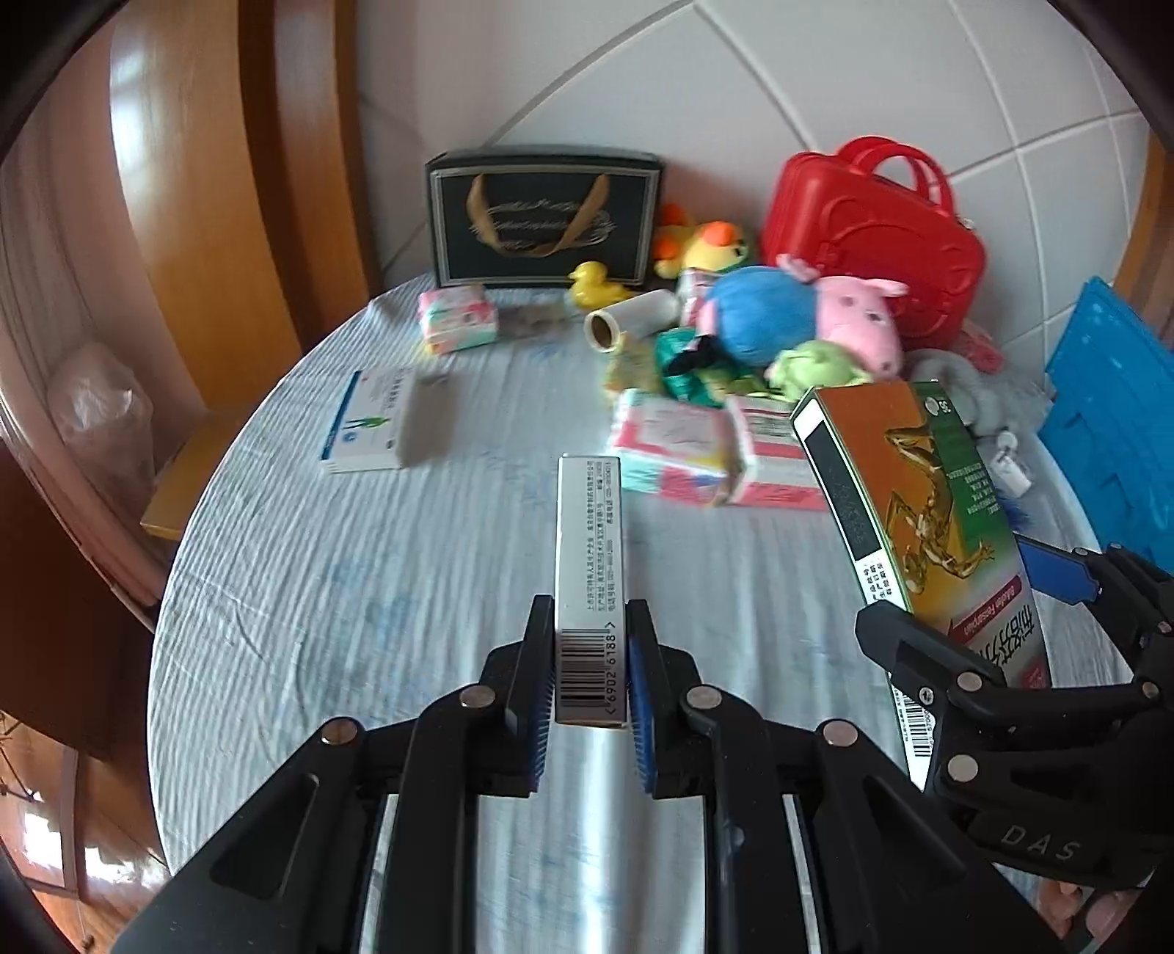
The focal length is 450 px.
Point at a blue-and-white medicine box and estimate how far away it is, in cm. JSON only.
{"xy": [366, 430], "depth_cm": 36.3}
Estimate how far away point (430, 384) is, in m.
0.43
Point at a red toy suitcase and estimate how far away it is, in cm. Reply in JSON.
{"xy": [872, 235], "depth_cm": 35.3}
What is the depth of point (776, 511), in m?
0.34
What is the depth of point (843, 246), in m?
0.37
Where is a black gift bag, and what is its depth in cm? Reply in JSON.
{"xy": [543, 217], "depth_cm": 43.0}
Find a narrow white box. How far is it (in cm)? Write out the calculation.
Location: (588, 557)
Opposite edges: (554, 592), (625, 592)
Apparent size = 625 − 554 = 71 px
Real size ≈ 1.8 cm
Depth = focal length × real size / apparent size = 450 × 1.8 / 71 = 11.4 cm
